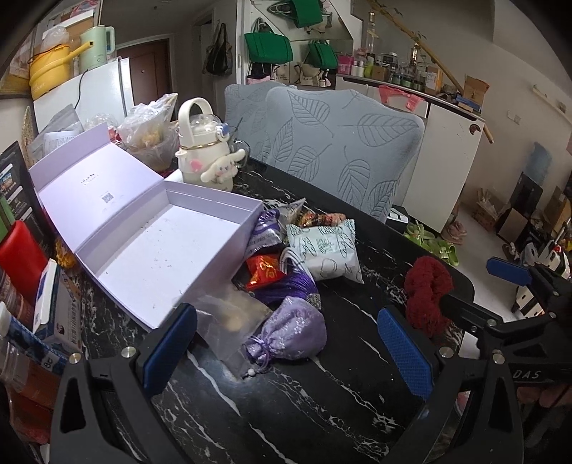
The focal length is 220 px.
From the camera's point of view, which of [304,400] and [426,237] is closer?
[304,400]

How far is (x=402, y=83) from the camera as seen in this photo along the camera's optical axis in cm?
106.8

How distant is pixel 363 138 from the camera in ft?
1.45

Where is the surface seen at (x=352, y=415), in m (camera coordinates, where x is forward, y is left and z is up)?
(0.154, -0.065, -0.167)

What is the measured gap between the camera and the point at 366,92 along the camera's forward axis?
1.25 m

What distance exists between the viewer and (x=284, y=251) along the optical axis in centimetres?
26.1

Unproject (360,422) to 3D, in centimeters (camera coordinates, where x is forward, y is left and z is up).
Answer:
(14.8, -7.2, -17.3)

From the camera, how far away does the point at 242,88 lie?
2.730ft

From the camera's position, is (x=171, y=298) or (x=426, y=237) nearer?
(x=171, y=298)

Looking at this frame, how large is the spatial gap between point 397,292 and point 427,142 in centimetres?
138.8

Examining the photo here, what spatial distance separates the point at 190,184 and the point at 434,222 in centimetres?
168.3

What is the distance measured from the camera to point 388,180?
0.43 meters

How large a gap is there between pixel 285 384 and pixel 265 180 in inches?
15.73

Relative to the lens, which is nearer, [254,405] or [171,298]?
[254,405]

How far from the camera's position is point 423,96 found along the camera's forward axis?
983 millimetres

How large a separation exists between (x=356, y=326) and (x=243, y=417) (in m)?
0.16

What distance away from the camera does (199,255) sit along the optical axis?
11.73 inches

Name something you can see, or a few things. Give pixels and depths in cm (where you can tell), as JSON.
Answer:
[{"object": "red packet", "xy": [264, 271], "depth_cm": 24.6}, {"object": "clear bag", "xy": [229, 321]}, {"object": "open lilac box", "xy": [154, 243], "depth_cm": 31.3}, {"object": "red container", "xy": [18, 253]}, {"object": "pale green packet", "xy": [325, 250], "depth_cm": 26.1}, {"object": "white Cinnamoroll bottle", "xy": [207, 150], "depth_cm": 31.9}]
